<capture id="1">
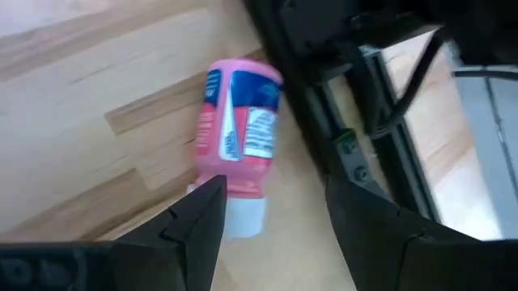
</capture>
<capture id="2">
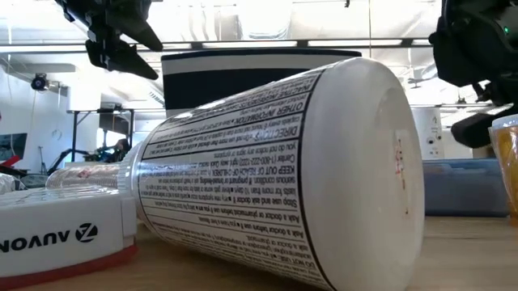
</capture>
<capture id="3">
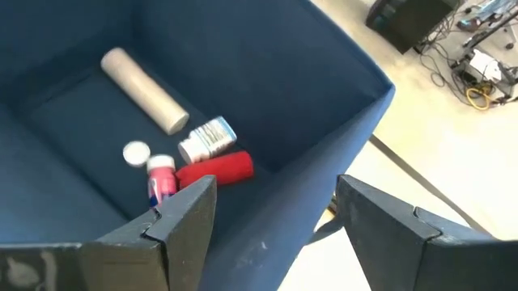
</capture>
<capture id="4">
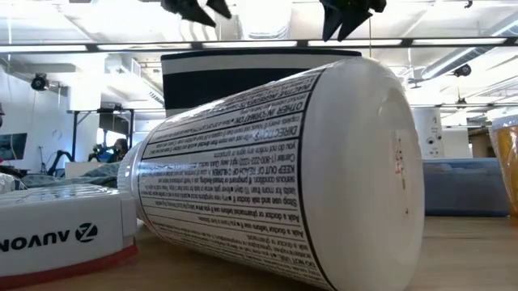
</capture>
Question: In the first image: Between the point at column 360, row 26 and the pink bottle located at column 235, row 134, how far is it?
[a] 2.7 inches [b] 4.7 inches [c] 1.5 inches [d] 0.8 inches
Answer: [a] 2.7 inches

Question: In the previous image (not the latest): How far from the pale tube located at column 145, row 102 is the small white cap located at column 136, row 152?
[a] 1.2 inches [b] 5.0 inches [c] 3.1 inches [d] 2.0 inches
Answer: [c] 3.1 inches

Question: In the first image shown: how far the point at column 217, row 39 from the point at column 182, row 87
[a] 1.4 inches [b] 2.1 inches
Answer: [a] 1.4 inches

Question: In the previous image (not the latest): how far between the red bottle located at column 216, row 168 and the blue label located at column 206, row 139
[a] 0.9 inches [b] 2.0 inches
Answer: [b] 2.0 inches

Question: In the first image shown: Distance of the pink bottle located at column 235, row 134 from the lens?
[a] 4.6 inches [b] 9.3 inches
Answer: [a] 4.6 inches

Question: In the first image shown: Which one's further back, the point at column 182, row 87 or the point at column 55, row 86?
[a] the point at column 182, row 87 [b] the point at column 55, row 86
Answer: [a] the point at column 182, row 87

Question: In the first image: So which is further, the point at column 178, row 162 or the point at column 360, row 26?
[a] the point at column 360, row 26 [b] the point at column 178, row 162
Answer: [b] the point at column 178, row 162

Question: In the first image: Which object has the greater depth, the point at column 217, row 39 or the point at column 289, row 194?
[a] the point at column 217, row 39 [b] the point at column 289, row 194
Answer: [b] the point at column 289, row 194

